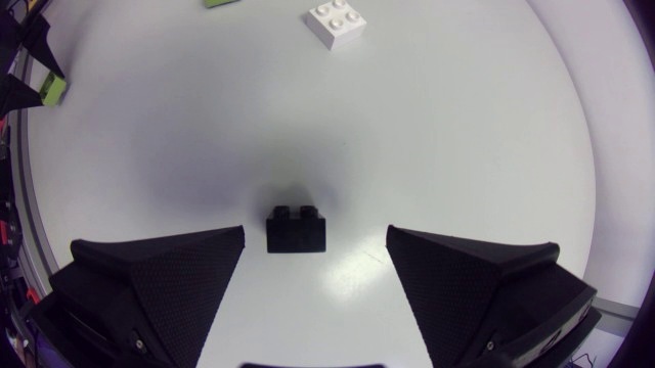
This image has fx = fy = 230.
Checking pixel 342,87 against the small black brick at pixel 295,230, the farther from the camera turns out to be pixel 342,87.
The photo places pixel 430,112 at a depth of 0.167m.
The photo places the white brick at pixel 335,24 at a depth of 0.139m.
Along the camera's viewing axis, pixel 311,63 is 0.157m out.
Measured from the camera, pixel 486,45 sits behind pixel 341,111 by 0.026m.
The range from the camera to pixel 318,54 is 0.158m.
